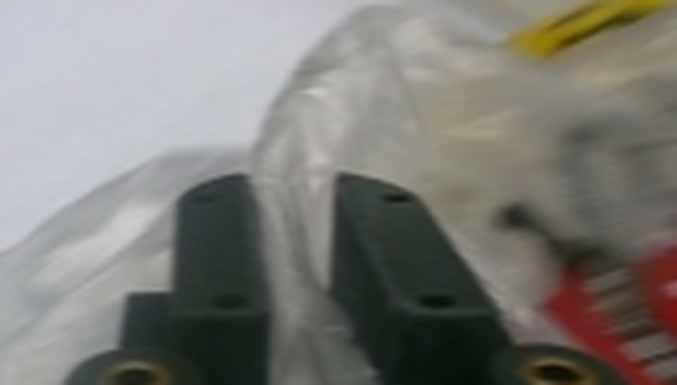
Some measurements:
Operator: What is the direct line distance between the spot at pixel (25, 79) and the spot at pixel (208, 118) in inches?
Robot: approx. 2.6 inches
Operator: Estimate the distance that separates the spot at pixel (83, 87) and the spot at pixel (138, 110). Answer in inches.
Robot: approx. 0.9 inches
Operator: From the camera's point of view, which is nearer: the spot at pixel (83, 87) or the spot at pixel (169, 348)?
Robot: the spot at pixel (169, 348)
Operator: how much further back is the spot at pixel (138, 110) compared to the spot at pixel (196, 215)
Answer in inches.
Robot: approx. 6.8 inches
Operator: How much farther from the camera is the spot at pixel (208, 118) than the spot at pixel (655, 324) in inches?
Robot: approx. 5.2 inches
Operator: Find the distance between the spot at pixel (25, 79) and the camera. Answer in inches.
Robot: approx. 11.1 inches
